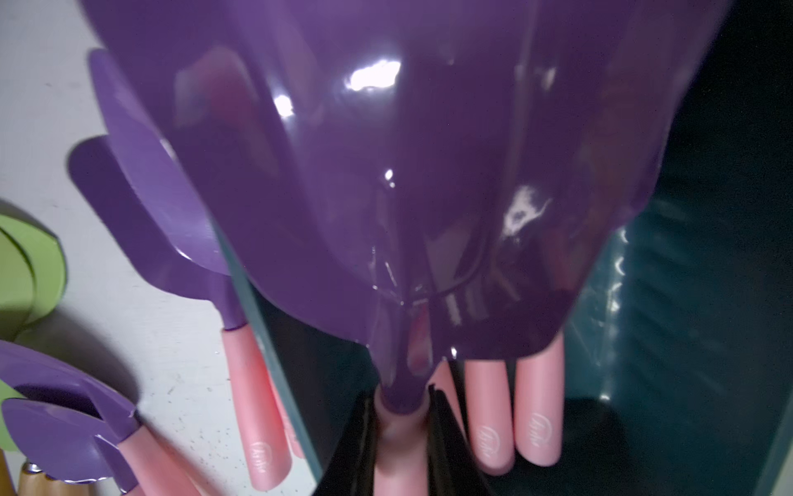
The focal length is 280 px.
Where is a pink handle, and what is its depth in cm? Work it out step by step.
Pixel: (541, 369)
Opposite edges: (515, 398), (563, 398)
Apparent span = 563 - 515 = 48 px
True span ~ 2.5 cm
Distance from the camera = focal length * true span / apparent span = 280 * 2.5 / 48 = 14.6 cm
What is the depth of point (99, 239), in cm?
16.6
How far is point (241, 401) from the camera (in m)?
0.159
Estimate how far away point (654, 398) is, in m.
0.133
